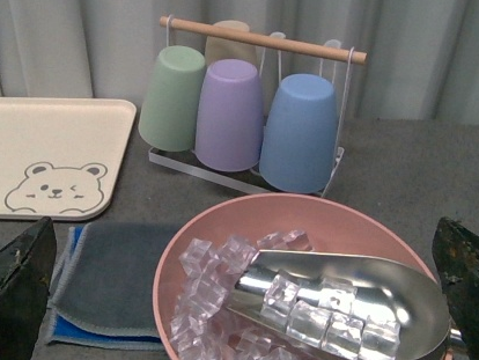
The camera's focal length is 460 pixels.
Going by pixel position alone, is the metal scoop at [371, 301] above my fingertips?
no
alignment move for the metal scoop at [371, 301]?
right: 11.1 cm, down: 19.1 cm
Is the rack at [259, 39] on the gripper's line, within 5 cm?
no
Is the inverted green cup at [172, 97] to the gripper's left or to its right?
left
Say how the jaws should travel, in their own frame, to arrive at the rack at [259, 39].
right: 6.2 cm, down: 10.9 cm, forward: 43.0 cm
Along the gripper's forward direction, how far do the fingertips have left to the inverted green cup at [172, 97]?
~37.8 cm
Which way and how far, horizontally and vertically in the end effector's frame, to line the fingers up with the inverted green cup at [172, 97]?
left: 3.6 cm, down: 15.7 cm
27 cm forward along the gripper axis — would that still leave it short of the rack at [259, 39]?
yes
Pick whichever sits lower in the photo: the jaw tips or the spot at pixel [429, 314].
the spot at pixel [429, 314]
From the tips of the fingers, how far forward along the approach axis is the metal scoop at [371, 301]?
~13.6 cm
